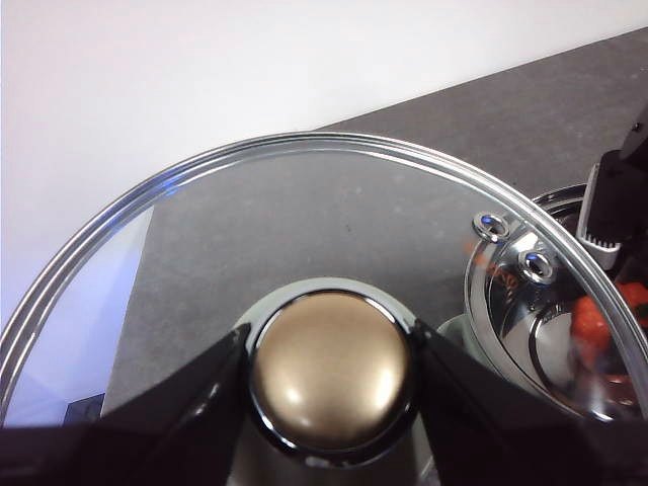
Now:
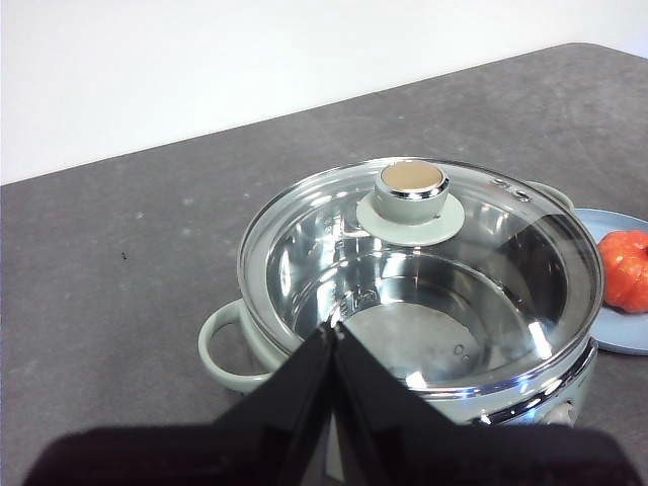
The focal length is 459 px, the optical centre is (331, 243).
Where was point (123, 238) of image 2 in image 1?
[346, 211]
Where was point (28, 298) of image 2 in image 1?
[281, 259]
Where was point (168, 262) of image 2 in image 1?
[384, 238]
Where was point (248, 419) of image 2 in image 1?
on the gripper
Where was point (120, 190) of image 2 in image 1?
[341, 162]
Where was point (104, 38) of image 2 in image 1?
[332, 22]
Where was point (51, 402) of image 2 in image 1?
hidden
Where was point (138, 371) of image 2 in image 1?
hidden
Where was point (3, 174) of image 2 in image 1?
hidden
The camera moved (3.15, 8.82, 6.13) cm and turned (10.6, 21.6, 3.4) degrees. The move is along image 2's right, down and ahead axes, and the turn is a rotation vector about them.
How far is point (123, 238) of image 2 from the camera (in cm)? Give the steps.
Same point in image 1: (346, 211)
Lens distortion: small
Corrected for the turn = (346, 211) rotated by (-10.6, -21.6, -3.4) degrees = (166, 302)
Shift in y = 302 - 238 = 64 px
Pixels from centre = 302 - 243 = 59 px
Depth = (focal length × move down - pixels from centre × move ahead) / shift = (459 × 8.82 - 59 × 6.13) / 64 = (4048.38 - 361.67) / 64 = 3686.71 / 64 = 57.6 cm
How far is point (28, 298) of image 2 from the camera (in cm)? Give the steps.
Same point in image 1: (281, 259)
Lens distortion: small
Corrected for the turn = (281, 259) rotated by (-10.6, -21.6, -3.4) degrees = (88, 363)
Shift in y = 363 - 298 = 65 px
Pixels from centre = 363 - 243 = 120 px
Depth = (focal length × move down - pixels from centre × move ahead) / shift = (459 × 8.82 - 120 × 6.13) / 65 = (4048.38 - 735.6) / 65 = 3312.78 / 65 = 51.0 cm
